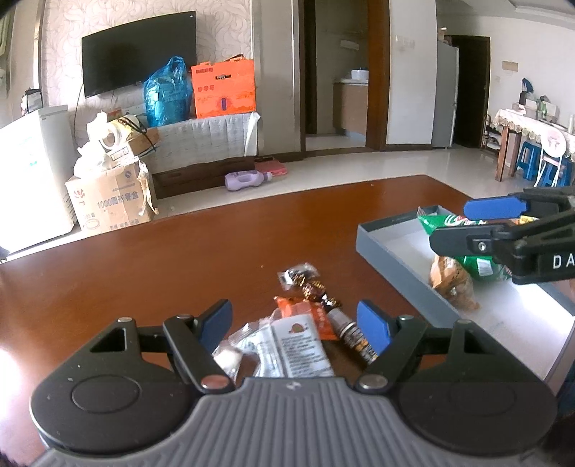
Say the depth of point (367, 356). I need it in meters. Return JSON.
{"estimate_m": 0.2}

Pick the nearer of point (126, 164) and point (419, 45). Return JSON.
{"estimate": "point (126, 164)"}

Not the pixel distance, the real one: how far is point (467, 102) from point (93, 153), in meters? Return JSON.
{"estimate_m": 5.6}

